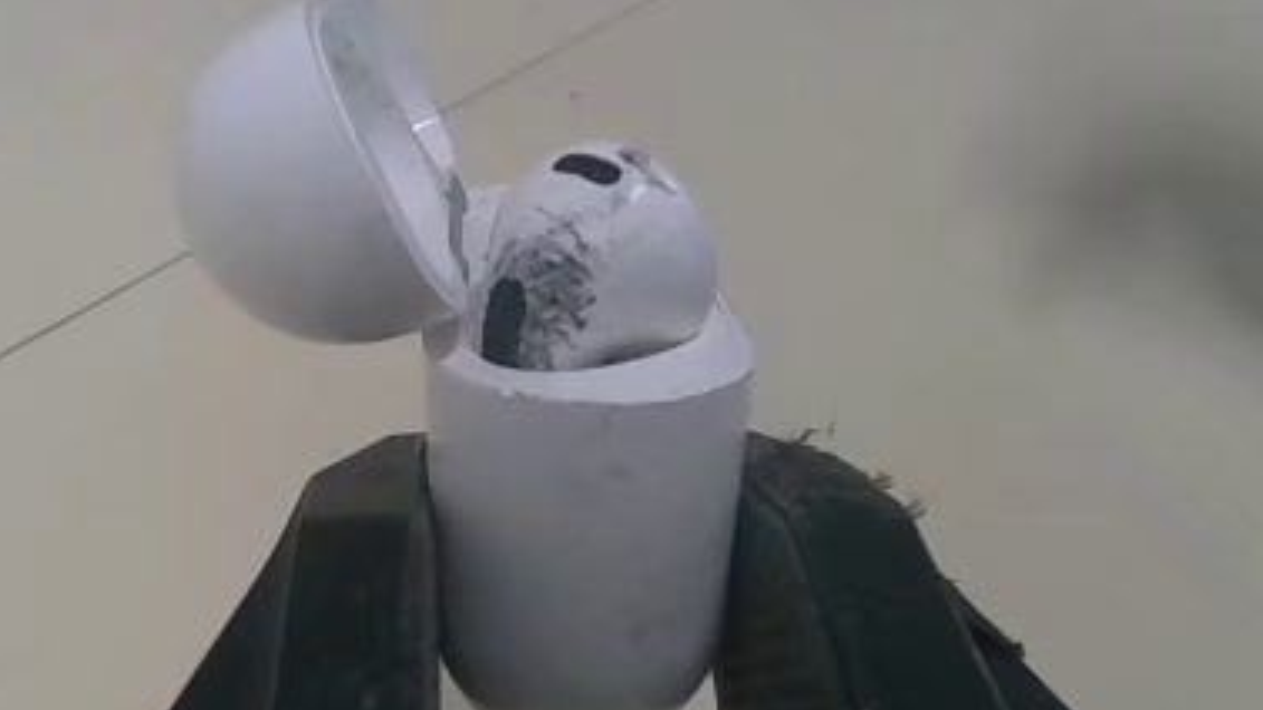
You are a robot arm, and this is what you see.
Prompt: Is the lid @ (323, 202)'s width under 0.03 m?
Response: yep

